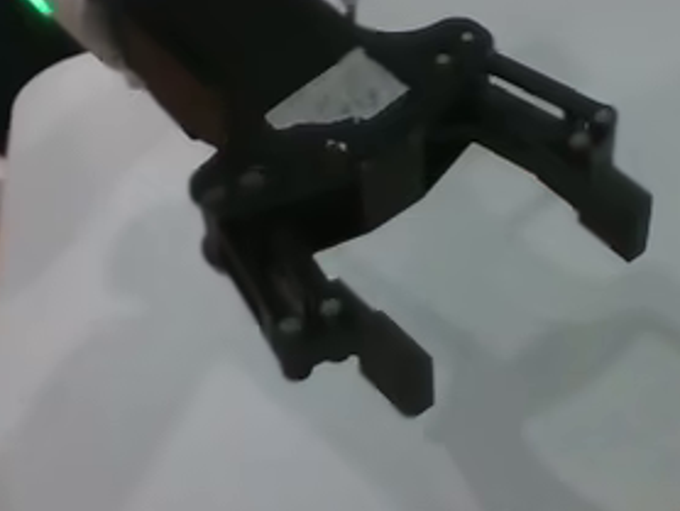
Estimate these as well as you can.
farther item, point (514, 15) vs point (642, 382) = Point (514, 15)
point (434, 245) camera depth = 53.1 centimetres
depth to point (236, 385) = 50.9 centimetres
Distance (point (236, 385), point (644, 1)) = 24.1 centimetres
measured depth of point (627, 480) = 42.0 centimetres
